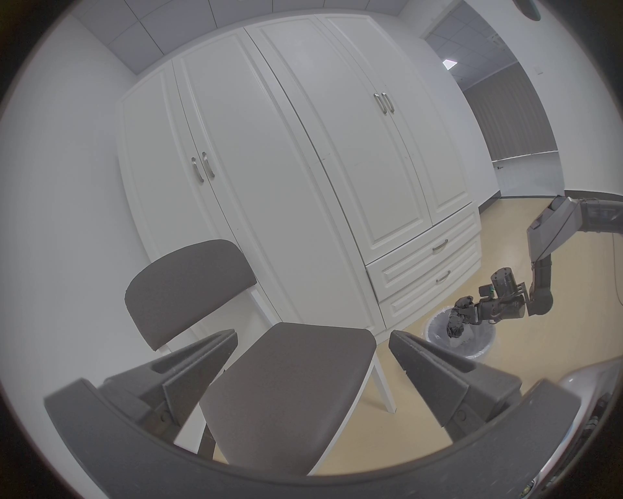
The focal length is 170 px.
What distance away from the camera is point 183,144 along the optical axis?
48.2cm

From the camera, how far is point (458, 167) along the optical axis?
0.660 m

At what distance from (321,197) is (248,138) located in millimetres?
348

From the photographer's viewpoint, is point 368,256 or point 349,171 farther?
point 368,256

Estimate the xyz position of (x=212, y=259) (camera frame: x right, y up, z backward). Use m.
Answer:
(-0.305, -0.030, -0.473)

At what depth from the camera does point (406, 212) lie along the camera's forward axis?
2.148ft

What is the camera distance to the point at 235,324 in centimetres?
62.3

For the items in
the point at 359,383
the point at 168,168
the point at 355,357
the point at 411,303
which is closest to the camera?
the point at 359,383

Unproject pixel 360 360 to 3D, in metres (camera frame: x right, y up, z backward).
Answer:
(0.095, -0.216, -0.286)

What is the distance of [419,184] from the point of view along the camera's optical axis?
0.644m

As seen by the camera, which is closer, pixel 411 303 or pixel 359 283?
pixel 359 283

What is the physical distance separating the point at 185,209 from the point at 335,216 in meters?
0.567

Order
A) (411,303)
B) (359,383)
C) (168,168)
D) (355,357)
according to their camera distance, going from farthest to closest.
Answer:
(411,303) → (168,168) → (355,357) → (359,383)

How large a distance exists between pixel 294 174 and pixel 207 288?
46.9 cm

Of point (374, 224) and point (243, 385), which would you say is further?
point (374, 224)

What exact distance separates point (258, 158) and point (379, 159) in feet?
1.529

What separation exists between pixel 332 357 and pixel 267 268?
39.0 cm

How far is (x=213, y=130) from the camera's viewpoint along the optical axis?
1.619ft

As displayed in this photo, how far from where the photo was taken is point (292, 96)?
1.677ft

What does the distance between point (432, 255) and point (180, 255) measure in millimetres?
989

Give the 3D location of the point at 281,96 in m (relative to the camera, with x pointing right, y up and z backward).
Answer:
(-0.114, 0.593, -0.506)

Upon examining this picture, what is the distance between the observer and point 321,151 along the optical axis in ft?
1.857

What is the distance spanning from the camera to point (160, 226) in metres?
0.521
